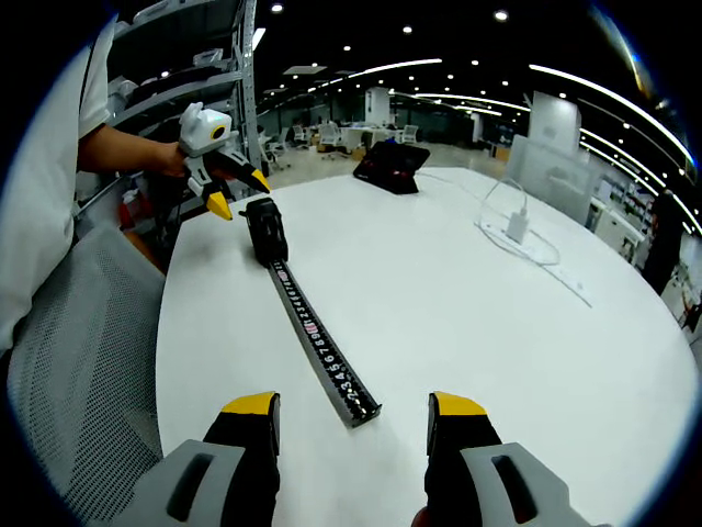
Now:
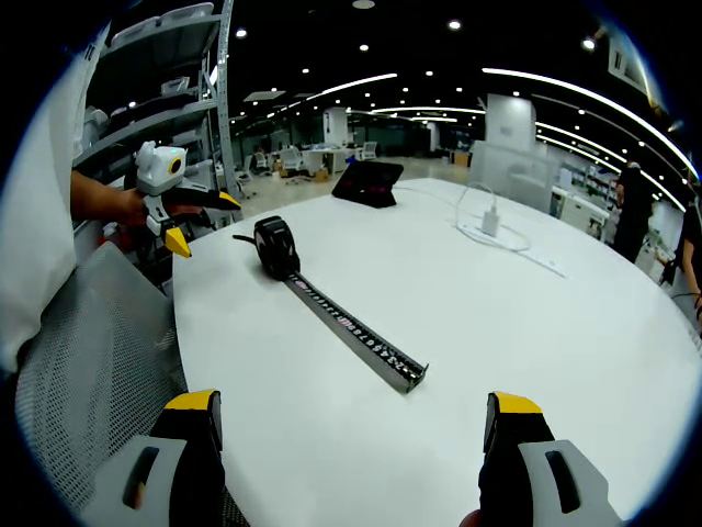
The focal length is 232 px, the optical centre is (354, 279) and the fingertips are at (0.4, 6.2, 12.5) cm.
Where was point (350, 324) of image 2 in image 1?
[315, 331]
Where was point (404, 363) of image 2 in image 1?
[358, 393]
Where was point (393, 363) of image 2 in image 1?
[345, 391]
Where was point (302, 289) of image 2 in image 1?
[281, 281]
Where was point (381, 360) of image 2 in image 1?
[332, 384]
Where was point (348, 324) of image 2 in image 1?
[313, 331]
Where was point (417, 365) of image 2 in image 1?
[371, 399]
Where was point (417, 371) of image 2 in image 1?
[369, 407]
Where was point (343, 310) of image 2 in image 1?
[314, 312]
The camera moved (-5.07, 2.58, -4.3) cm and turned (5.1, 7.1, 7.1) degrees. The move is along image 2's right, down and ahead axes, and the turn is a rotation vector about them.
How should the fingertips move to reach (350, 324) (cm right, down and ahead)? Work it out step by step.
In image 1: (315, 331)
Lens distortion: small
Corrected for the turn = (315, 331) rotated by (-5.1, -7.1, -7.1) degrees = (292, 362)
Disparity in x = 292 - 350 = -58 px
Pixels from centre = 292 - 354 = -62 px
Depth = (focal length × move right - pixels from centre × move ahead) / disparity = (232 × (-5.07) - (-62) × (-4.3)) / (-58) = (-1176.24 - 266.6) / (-58) = -1442.84 / (-58) = 24.9 cm
Right of the camera = (x - centre x) × depth / focal length = (350 - 354) × 24.9 / 232 = -0.4 cm
Down from the camera = (y - centre y) × depth / focal length = (324 - 279) × 24.9 / 232 = 4.8 cm
Offset = (right, down, depth) - fingertips = (-0.4, 4.8, 24.9) - (0.4, 6.2, 12.5) = (-0.8, -1.4, 12.4) cm
Between the fingers? no
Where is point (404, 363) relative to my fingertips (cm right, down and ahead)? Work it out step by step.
In image 1: (358, 393)
Lens distortion: small
Corrected for the turn = (358, 393) rotated by (-5.1, -7.1, -7.1) degrees = (345, 420)
Disparity in x = 345 - 404 = -59 px
Pixels from centre = 345 - 354 = -9 px
Depth = (focal length × move right - pixels from centre × move ahead) / disparity = (232 × (-5.07) - (-9) × (-4.3)) / (-59) = (-1176.24 - 38.7) / (-59) = -1214.94 / (-59) = 20.6 cm
Right of the camera ≈ 4.7 cm
Down from the camera ≈ 8.0 cm
Offset = (right, down, depth) - fingertips = (4.7, 8.0, 20.6) - (0.4, 6.2, 12.5) = (4.3, 1.8, 8.1) cm
Between the fingers? no
